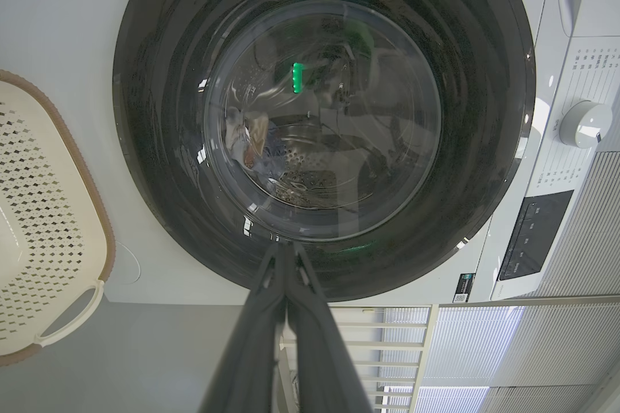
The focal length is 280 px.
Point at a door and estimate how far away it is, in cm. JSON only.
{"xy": [167, 189], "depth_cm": 36.6}
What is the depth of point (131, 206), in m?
0.429
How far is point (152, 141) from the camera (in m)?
0.338
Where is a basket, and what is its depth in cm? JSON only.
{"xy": [12, 189], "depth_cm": 38.8}
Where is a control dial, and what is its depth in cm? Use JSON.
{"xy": [584, 123], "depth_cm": 30.0}
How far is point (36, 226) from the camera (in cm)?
41.2
